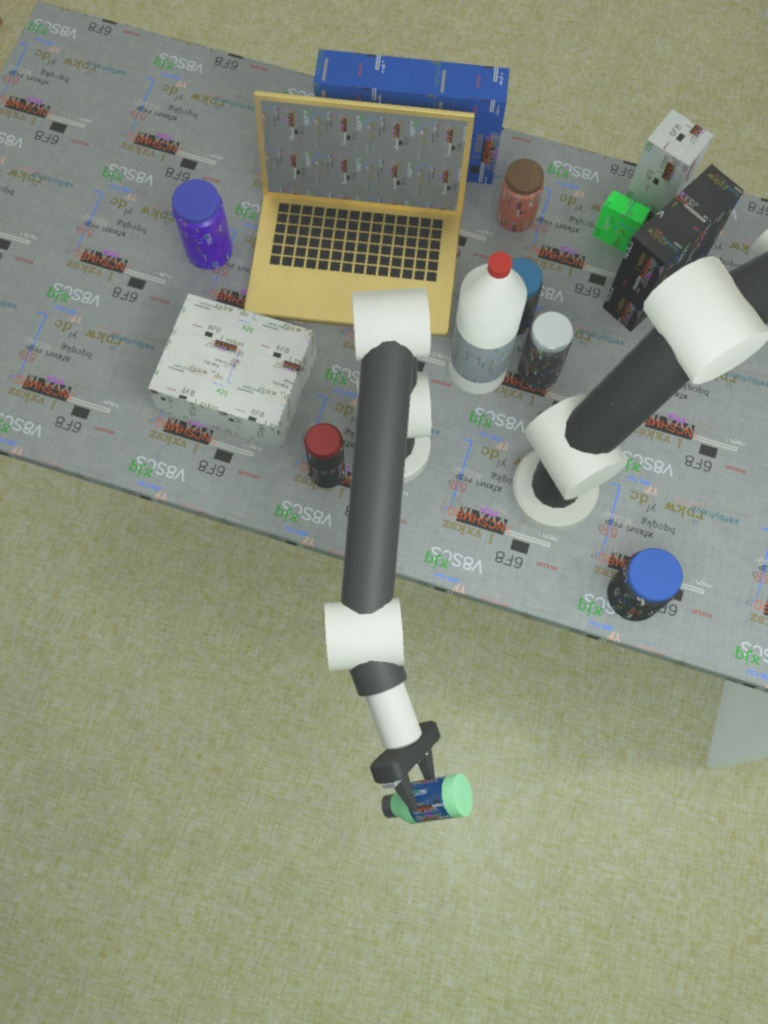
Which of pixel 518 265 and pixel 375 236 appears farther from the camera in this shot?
pixel 375 236

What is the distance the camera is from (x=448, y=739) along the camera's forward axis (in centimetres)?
222.9

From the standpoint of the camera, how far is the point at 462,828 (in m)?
2.18

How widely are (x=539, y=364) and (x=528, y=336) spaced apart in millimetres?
47

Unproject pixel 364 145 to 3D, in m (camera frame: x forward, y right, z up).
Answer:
(1.596, -0.029, 0.549)

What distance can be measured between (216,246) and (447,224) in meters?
0.37

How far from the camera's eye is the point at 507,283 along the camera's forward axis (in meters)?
1.36

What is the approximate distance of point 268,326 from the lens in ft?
5.12

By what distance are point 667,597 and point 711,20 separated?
79.71 inches

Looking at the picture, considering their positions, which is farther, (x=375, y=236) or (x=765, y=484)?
(x=375, y=236)

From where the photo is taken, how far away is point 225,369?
5.046 ft

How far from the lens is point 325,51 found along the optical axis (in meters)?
1.56

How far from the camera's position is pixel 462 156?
1.59 meters

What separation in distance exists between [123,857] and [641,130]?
2100 mm

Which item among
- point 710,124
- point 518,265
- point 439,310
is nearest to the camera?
point 518,265

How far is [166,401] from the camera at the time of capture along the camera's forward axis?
155.5 cm

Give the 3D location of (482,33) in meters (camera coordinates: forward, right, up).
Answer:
(2.764, 0.256, 1.242)
